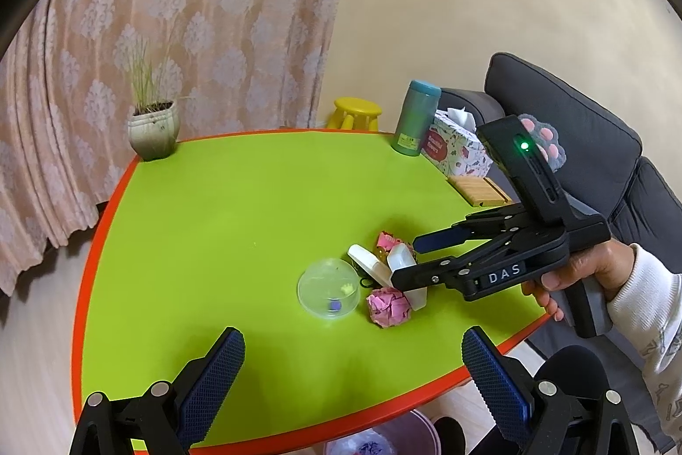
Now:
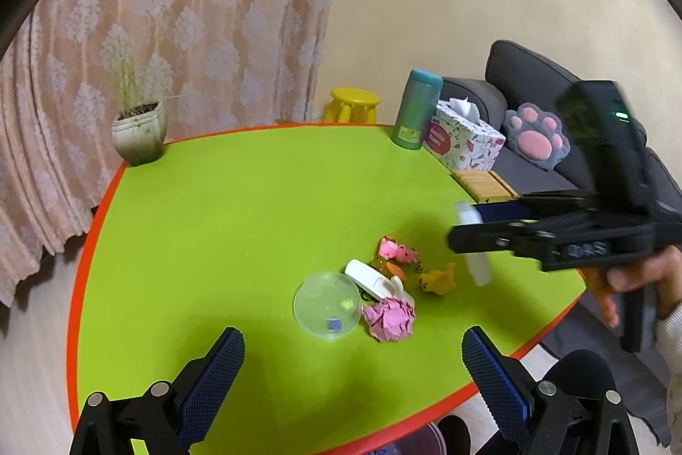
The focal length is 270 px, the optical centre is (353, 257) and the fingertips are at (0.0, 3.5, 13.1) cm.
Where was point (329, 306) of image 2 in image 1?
[329, 291]
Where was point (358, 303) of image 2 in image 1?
[357, 288]
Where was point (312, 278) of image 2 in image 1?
[314, 266]
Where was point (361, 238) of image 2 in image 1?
[361, 232]
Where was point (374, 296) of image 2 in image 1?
[373, 277]
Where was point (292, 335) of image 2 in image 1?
[293, 322]
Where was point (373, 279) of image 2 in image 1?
[373, 261]
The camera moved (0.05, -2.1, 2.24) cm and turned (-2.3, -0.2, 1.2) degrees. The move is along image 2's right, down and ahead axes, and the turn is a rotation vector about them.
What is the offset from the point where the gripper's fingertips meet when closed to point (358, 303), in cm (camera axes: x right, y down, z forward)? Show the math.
Match in image 1: (357, 288)
Lens distortion: small
Corrected for the turn = (357, 288) rotated by (2.3, 0.2, -1.2) degrees = (358, 277)
Shift in y = 277 − 303 = -26 px
Pixels from centre = 277 − 257 = 20 px
Depth = (focal length × move down − pixels from centre × move ahead) / shift = (270 × (-2.1) − 20 × 2.24) / (-26) = (-567 − 44.8) / (-26) = -611.8 / (-26) = 23.5 cm
Right of the camera = (x − centre x) × depth / focal length = (358 − 353) × 23.5 / 270 = 0.4 cm
Down from the camera = (y − centre y) × depth / focal length = (303 − 257) × 23.5 / 270 = 4.0 cm
From the fingertips = (right, down, depth) − fingertips = (0.4, 4.0, 23.5) − (0.0, 3.5, 13.1) = (0.4, 0.5, 10.4) cm
Would the fingertips close on that exact spot? no
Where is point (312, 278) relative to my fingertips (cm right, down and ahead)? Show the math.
Match in image 1: (314, 266)
Lens distortion: small
Corrected for the turn = (314, 266) rotated by (2.3, 0.2, -1.2) degrees = (315, 256)
Shift in y = 256 − 278 = -22 px
Pixels from centre = 256 − 257 = -1 px
Depth = (focal length × move down − pixels from centre × move ahead) / shift = (270 × (-2.1) − (-1) × 2.24) / (-22) = (-567 − (-2.24)) / (-22) = -564.76 / (-22) = 25.7 cm
Right of the camera = (x − centre x) × depth / focal length = (312 − 353) × 25.7 / 270 = -3.9 cm
Down from the camera = (y − centre y) × depth / focal length = (278 − 257) × 25.7 / 270 = 2.0 cm
From the fingertips = (right, down, depth) − fingertips = (-3.9, 2.0, 25.7) − (0.0, 3.5, 13.1) = (-3.9, -1.5, 12.6) cm
Would the fingertips close on that exact spot? no
